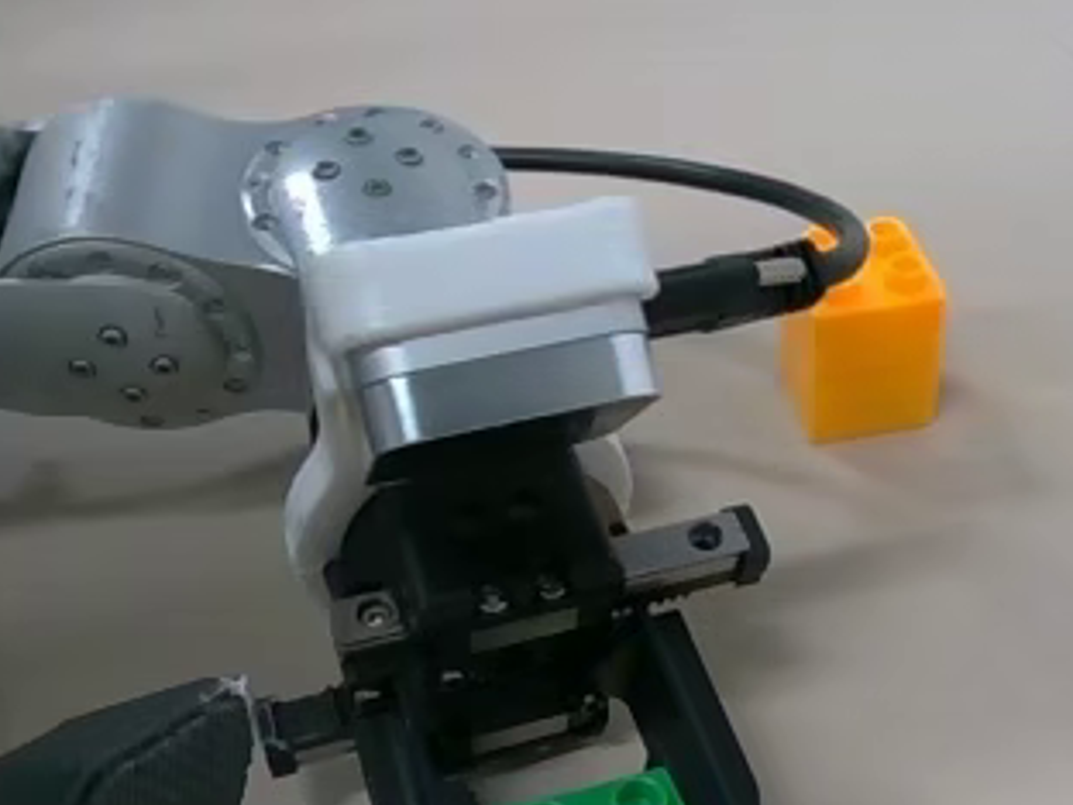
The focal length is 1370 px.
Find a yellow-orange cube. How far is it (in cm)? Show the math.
Pixel: (864, 349)
Edge pixels: (782, 330), (944, 330)
Size in the image = 944 - 782 = 162 px
Physical size ≈ 3.6 cm
Depth = focal length · physical size / size in the image = 1370 · 3.6 / 162 = 30.4 cm
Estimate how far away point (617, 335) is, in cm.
20.4
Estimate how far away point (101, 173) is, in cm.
25.1
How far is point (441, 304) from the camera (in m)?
0.196
